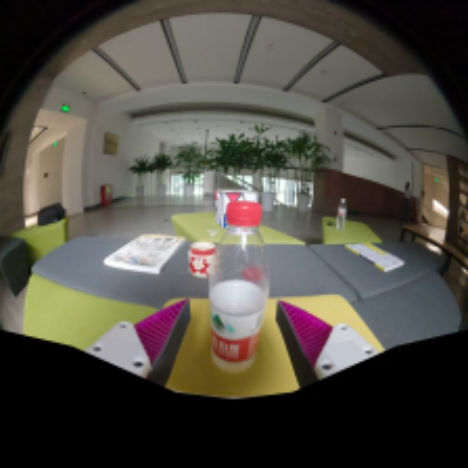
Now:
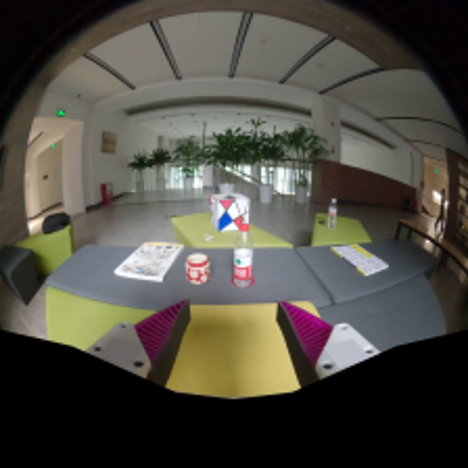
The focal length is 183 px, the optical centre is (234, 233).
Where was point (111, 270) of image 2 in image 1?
[101, 260]
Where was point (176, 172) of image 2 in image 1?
[176, 180]
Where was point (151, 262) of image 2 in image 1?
[147, 253]
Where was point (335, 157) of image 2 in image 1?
[337, 166]
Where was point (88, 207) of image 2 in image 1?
[87, 208]
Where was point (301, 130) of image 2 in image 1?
[304, 138]
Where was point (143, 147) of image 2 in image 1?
[144, 152]
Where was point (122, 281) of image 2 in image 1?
[112, 271]
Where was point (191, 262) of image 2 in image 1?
[195, 249]
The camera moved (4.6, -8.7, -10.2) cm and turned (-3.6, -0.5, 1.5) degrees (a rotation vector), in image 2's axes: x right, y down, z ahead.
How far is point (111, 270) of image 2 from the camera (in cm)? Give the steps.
Match in image 1: (101, 260)
Lens distortion: too large to triangulate
Depth ≈ 69.2 cm
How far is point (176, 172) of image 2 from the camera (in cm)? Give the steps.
Match in image 1: (176, 180)
Lens distortion: too large to triangulate
Depth ≈ 616.6 cm
